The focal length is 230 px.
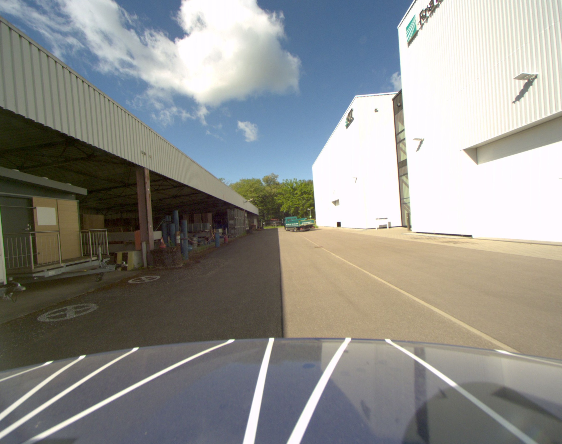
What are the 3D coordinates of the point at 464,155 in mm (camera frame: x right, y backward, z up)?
(8918, -11523, 3243)

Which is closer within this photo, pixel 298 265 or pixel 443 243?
pixel 298 265

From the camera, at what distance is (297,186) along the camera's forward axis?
71.6 m

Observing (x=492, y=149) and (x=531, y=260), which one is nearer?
(x=531, y=260)

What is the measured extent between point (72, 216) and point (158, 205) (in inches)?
900

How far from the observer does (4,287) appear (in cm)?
460

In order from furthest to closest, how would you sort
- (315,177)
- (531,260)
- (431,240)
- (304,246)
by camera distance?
(315,177) → (304,246) → (431,240) → (531,260)

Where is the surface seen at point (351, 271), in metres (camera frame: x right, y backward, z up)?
(2.32, -7.61, -1.65)

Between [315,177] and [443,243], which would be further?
[315,177]

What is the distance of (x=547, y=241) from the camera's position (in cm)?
887

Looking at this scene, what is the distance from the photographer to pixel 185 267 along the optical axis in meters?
8.86

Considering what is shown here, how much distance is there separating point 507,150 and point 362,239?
8.52 meters

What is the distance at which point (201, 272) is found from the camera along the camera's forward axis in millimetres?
8029

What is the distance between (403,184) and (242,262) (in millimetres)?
21586

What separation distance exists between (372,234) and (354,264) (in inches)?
470

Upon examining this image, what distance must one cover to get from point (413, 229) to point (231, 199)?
1732 centimetres

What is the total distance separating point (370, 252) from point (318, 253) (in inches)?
101

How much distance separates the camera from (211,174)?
57.0 ft

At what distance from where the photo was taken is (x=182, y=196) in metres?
23.6

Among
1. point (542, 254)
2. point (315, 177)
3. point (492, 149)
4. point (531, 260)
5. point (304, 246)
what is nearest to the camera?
point (531, 260)

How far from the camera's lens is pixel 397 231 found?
2073 cm

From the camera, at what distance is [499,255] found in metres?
7.89

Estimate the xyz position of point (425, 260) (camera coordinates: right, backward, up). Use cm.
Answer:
(506, -820, -137)
